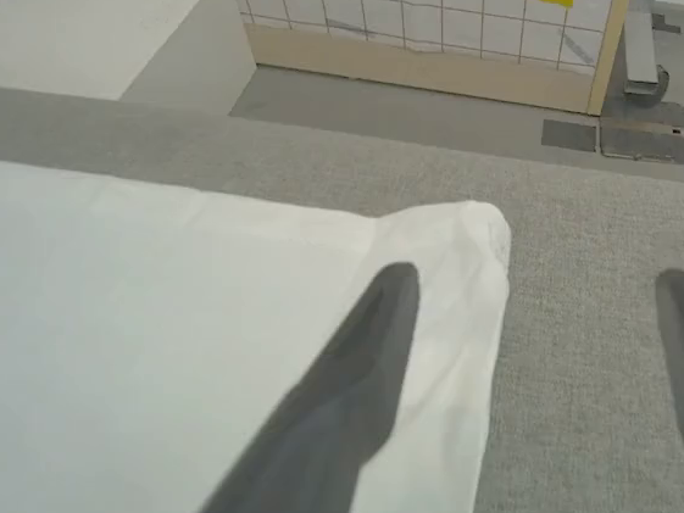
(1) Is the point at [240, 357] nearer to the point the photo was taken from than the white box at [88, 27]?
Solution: yep
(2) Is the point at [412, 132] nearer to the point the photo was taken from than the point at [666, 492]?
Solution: nope
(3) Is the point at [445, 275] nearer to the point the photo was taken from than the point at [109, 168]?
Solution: yep
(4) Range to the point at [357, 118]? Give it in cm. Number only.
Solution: 80.4
